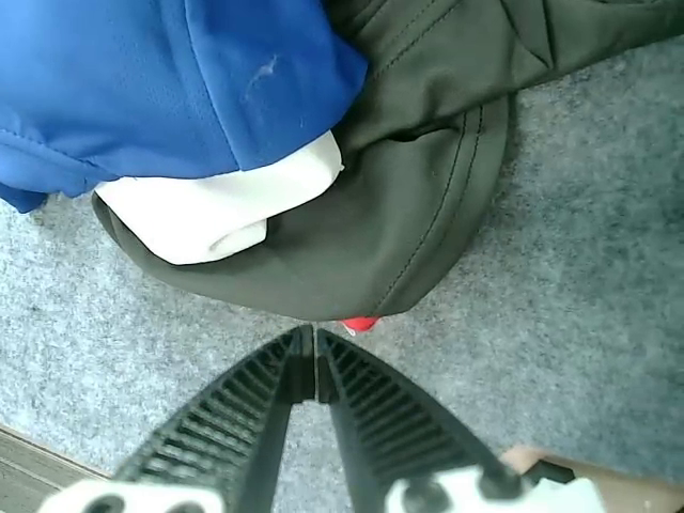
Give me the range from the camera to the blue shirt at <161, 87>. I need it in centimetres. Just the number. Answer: 14.0
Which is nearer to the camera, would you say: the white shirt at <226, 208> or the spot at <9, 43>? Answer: spot at <9, 43>
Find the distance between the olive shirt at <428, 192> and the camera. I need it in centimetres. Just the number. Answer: 17.8
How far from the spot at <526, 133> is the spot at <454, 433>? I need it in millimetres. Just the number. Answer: 150
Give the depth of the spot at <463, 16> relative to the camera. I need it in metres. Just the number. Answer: 0.167
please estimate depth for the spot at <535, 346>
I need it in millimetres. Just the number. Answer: 202
